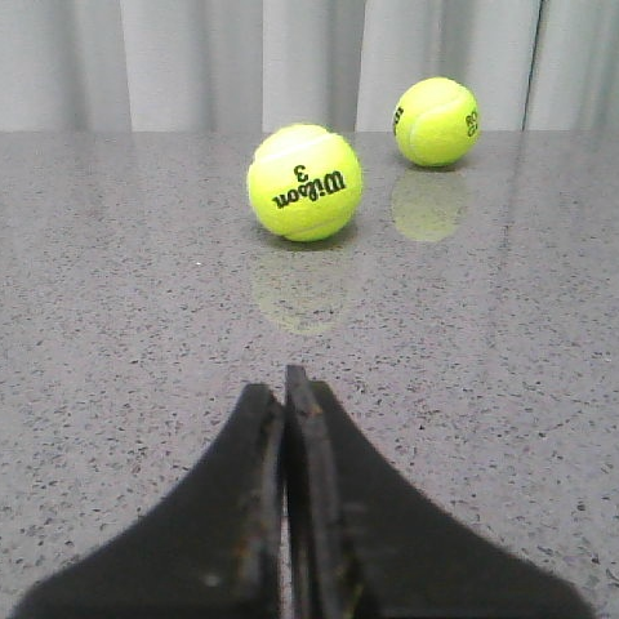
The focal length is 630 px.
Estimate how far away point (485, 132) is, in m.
0.639
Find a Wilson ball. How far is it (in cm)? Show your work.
Position in the image: (304, 186)
Endpoints: (280, 235), (328, 130)
Size in the image = sqrt((328 - 280)**2 + (235 - 130)**2) = 115 px
Actual size ~ 6.7 cm
Distance = focal length * actual size / size in the image = 630 * 6.7 / 115 = 36.7 cm
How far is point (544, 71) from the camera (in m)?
0.606
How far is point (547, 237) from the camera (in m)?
0.389
